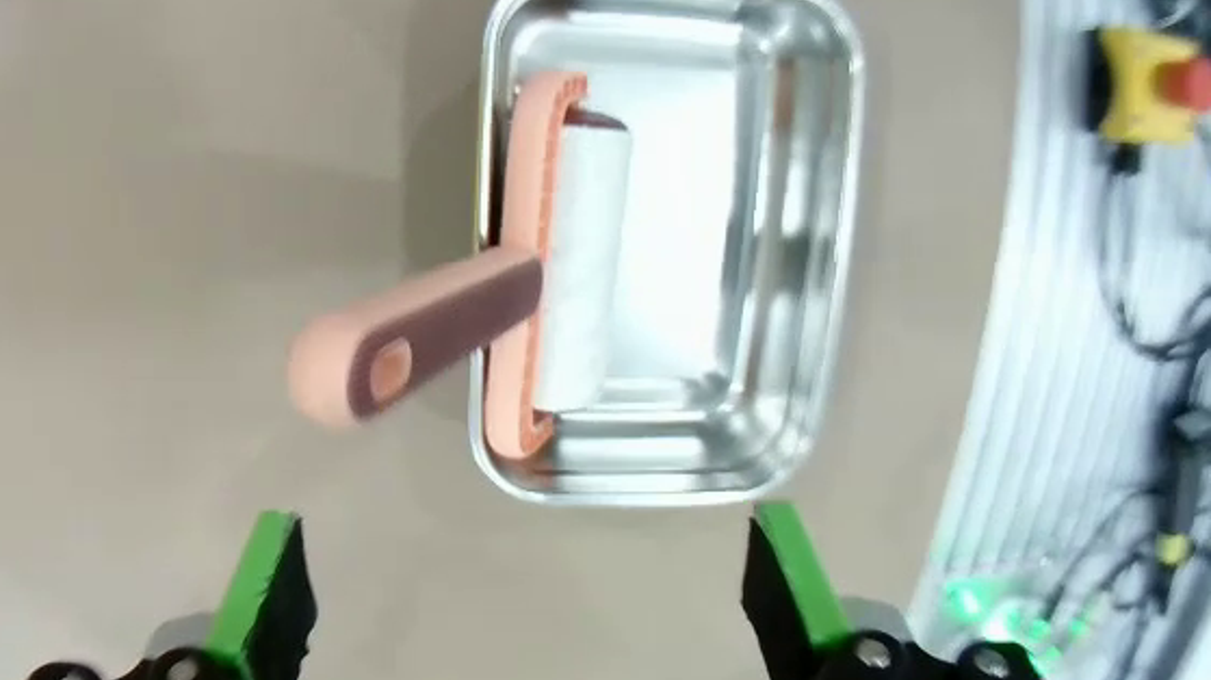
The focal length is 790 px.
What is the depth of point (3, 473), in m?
0.315
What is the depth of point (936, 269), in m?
0.323
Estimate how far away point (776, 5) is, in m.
0.248
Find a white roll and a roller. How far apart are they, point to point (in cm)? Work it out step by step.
White roll: pixel (596, 144), depth: about 25.2 cm
Roller: pixel (534, 297), depth: about 24.5 cm
Offset in the image plane: about 5.4 cm
Depth offset = 25.2 - 24.5 = 0.7 cm
Total distance = sqrt(offset in the image plane^2 + depth offset^2) = sqrt(5.4^2 + 0.7^2) = 5.4 cm
